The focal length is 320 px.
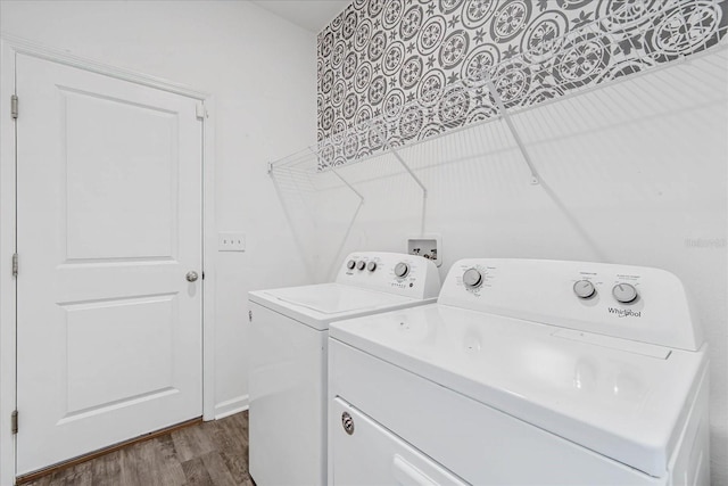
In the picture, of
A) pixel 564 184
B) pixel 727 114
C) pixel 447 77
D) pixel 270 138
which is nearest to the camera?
pixel 727 114

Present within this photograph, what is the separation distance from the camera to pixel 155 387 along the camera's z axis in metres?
1.84

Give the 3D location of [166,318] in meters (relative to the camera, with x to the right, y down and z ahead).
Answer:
(-1.14, 0.43, 1.87)

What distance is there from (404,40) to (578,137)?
1093mm

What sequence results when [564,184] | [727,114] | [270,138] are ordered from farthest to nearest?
[270,138], [564,184], [727,114]

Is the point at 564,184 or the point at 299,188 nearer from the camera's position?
the point at 564,184

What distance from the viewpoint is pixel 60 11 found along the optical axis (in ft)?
5.16

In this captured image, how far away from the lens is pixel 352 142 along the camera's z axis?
2.10m

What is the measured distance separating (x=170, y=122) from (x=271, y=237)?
0.90 m

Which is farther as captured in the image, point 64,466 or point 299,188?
point 299,188

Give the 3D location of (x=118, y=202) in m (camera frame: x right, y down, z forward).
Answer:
(-1.31, -0.22, 1.72)

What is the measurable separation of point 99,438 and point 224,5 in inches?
102

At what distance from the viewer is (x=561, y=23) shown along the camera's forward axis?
113 cm

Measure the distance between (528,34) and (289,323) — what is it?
1379 millimetres

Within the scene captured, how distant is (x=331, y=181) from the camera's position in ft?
7.57

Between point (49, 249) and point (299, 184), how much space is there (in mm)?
1412

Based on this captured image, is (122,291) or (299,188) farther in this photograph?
(299,188)

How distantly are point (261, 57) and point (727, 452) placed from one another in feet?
9.14

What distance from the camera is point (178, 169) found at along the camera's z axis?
1.90 metres

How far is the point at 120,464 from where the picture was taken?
1595 millimetres

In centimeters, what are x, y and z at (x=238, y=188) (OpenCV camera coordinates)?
(-83, -36, 213)

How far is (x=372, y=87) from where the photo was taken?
1938 mm

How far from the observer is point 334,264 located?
2246 mm
